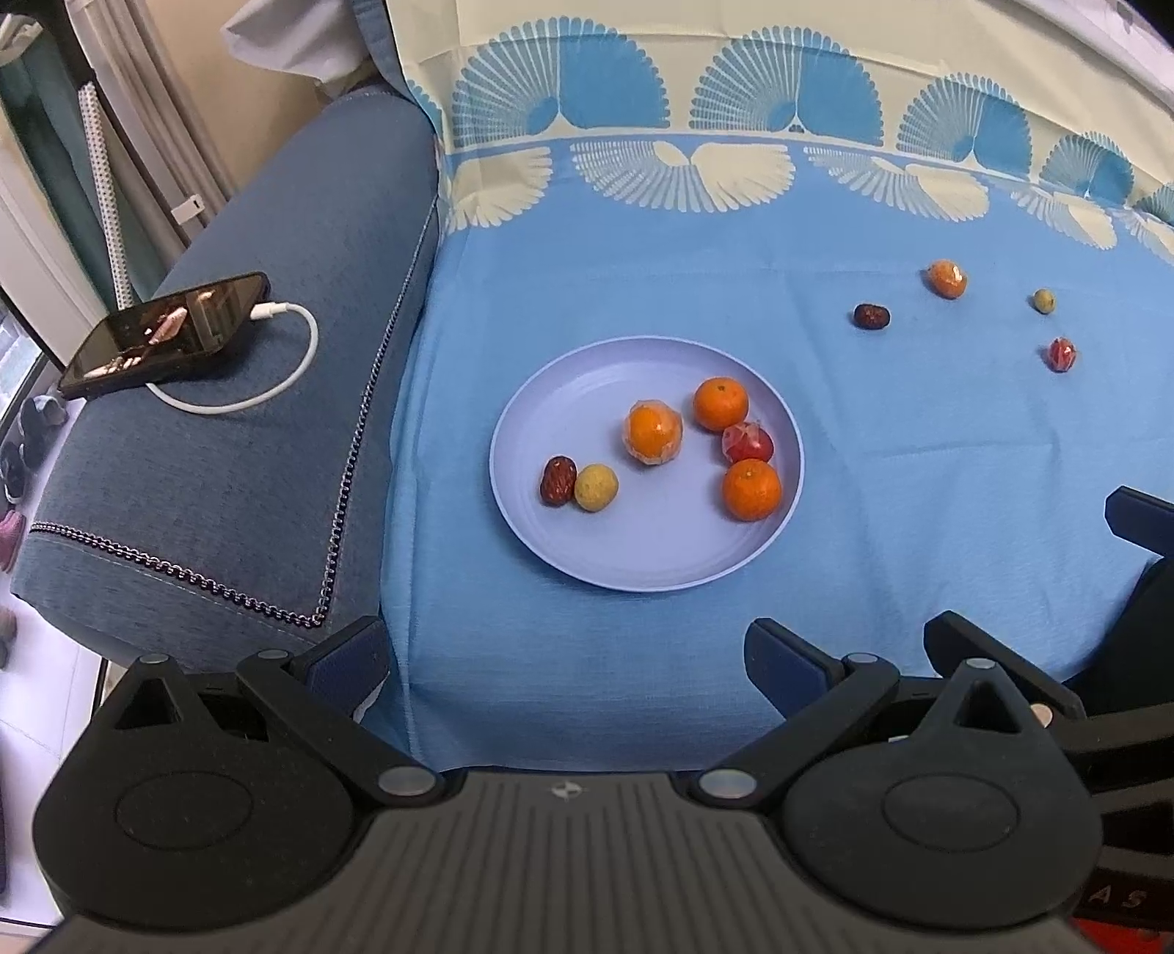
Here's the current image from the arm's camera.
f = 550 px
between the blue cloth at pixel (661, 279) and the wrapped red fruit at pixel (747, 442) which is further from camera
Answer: the blue cloth
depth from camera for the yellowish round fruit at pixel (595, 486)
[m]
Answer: Maybe 0.331 meters.
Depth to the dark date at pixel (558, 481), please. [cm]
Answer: 34.0 centimeters.
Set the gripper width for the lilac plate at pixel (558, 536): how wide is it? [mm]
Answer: About 201 millimeters, judging by the image.
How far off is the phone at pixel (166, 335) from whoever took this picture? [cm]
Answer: Roughly 25.0 centimeters.
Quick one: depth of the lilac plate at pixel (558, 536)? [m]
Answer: 0.335 meters or so.
